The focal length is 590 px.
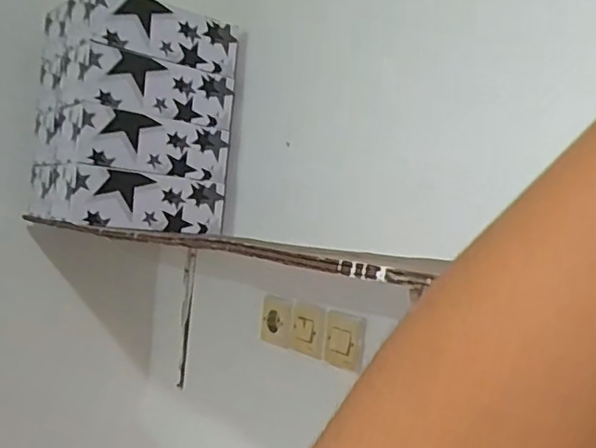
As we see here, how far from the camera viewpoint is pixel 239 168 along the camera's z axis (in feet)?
4.011

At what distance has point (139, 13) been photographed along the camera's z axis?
1075 mm

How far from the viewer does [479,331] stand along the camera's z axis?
0.148 m

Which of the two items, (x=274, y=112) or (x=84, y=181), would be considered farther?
(x=274, y=112)

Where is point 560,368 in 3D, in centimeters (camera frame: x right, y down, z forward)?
(6.4, 3.5, 14.5)

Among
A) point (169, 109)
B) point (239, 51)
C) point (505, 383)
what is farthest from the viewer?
point (239, 51)

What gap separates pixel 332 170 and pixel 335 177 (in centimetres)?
1.7

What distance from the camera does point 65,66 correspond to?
112.6 cm

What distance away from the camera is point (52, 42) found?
1269 millimetres

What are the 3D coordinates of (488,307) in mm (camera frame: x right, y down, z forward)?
(48, 21, 150)

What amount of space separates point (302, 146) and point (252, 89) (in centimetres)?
17.7

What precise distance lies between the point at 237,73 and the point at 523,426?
3.766 ft

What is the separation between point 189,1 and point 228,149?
0.988 ft

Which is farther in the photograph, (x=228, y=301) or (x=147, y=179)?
(x=228, y=301)

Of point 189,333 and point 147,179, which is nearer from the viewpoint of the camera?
point 147,179

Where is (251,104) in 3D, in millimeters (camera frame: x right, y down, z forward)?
(-98, -250, 1249)

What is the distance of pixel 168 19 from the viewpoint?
1110 millimetres

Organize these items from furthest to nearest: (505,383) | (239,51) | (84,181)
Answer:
(239,51)
(84,181)
(505,383)

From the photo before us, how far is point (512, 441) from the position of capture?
14.2 cm

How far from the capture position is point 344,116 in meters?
1.423

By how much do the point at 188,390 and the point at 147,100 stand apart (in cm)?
65.0

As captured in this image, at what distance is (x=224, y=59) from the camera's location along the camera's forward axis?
1.175 m

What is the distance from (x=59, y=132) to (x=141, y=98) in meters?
0.202
